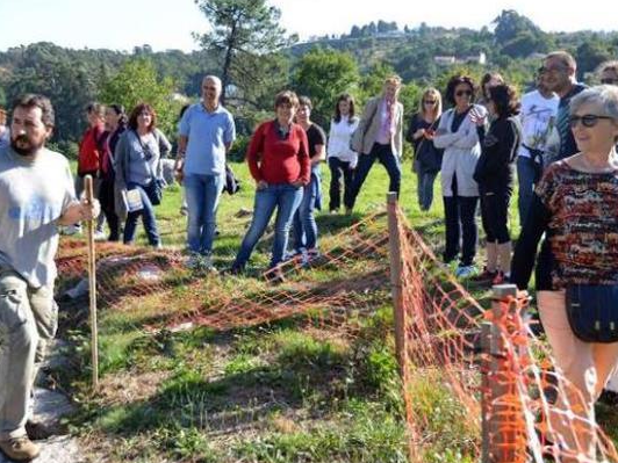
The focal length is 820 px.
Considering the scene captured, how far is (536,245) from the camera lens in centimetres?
352

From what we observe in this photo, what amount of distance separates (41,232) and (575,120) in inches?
106

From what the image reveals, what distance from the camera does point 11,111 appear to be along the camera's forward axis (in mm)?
4317

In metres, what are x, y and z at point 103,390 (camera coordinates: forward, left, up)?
(5.12, 1.30, -1.01)

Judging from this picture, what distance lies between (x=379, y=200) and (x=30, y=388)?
958 centimetres

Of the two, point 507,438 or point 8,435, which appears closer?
point 507,438

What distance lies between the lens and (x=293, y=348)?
542 centimetres

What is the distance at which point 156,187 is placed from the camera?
8941 mm

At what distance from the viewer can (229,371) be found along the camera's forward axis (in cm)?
527

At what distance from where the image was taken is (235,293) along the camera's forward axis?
23.1 feet

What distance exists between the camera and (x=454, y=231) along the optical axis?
302 inches

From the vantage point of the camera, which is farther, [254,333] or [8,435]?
[254,333]

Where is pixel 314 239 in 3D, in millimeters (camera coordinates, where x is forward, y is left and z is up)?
(8501, -52, -84)

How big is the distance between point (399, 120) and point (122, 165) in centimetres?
349

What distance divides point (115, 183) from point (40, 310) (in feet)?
15.2

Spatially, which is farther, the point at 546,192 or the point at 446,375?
the point at 446,375

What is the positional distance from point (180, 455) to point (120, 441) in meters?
0.42

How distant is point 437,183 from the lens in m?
17.2

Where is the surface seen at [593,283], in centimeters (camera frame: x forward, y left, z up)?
(333, -113, -21)

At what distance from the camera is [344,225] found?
10281mm

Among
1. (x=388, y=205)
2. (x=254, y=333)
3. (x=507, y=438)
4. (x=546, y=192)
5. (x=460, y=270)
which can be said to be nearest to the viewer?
(x=507, y=438)

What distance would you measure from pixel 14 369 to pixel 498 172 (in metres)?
4.03

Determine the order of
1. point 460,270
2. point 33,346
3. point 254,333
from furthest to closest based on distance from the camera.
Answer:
1. point 460,270
2. point 254,333
3. point 33,346
